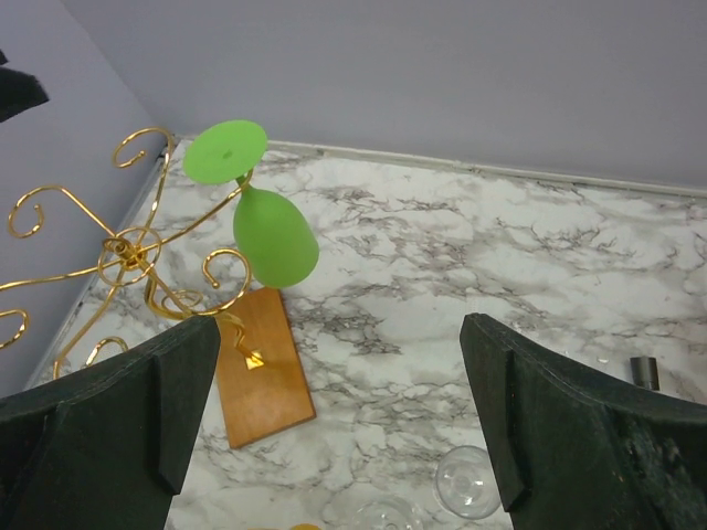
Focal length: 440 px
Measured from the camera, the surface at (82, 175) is 765 millimetres away.
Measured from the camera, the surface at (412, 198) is 730 millimetres away.
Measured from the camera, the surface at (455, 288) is 642 millimetres away.
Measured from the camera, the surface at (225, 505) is 557 millimetres away.
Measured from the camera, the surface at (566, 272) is 626 millimetres away.
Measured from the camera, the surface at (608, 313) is 589 millimetres away.
